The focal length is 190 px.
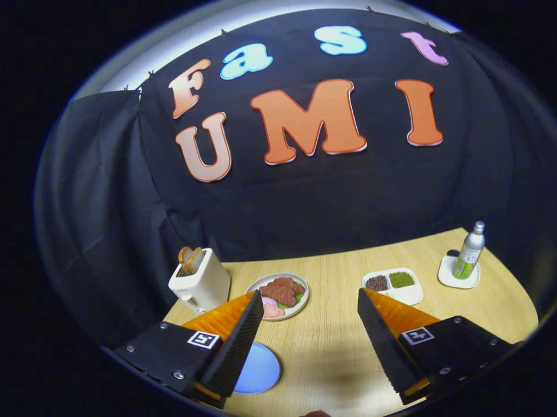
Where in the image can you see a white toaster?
(201, 283)

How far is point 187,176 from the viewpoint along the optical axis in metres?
0.844

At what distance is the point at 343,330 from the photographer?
12.99 inches

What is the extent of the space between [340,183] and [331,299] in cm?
44.4

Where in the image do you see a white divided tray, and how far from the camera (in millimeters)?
(407, 295), 347 millimeters

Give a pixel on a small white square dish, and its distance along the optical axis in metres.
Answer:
(445, 276), 0.338 metres

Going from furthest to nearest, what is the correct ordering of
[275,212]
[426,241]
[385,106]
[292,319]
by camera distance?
[275,212] > [426,241] > [385,106] > [292,319]

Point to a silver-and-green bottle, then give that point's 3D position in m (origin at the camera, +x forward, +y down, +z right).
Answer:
[469, 251], at (0.260, 0.113, 0.437)

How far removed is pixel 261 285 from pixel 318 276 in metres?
0.186

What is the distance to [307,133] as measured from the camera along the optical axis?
59.4 cm

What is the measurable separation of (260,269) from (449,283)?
644 mm

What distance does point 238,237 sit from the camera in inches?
36.11

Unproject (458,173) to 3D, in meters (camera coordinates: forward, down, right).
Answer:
(0.472, -0.171, 0.679)

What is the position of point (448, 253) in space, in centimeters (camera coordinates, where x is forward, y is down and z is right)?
(41.6, 16.5, 54.2)

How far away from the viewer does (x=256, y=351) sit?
0.309 metres

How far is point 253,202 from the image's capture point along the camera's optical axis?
0.791m

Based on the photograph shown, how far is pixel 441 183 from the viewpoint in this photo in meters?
0.518

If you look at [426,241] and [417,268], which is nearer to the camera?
[417,268]

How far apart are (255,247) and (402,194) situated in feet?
2.343

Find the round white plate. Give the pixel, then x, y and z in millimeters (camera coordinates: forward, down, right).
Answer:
(306, 294), at (470, 272, 70)

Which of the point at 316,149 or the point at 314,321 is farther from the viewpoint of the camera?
the point at 316,149

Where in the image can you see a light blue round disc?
(263, 368)

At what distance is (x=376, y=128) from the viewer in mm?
516
